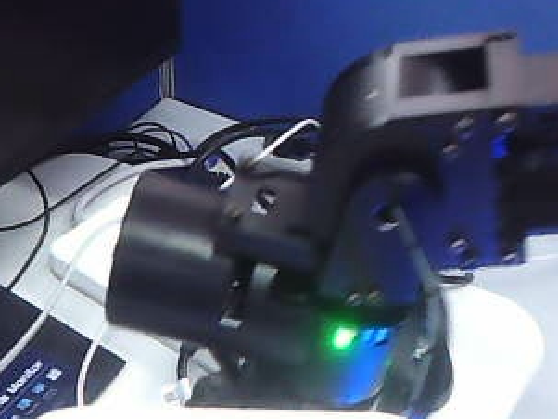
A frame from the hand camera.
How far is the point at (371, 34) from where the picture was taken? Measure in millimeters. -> Maybe 779 mm.
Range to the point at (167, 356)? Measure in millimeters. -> Estimated at 592 mm.
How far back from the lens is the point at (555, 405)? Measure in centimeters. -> 63.1 cm from the camera.
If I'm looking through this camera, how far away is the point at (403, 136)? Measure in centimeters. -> It's 24.8 cm away.
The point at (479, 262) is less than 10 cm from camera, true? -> No
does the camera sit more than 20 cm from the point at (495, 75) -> Yes
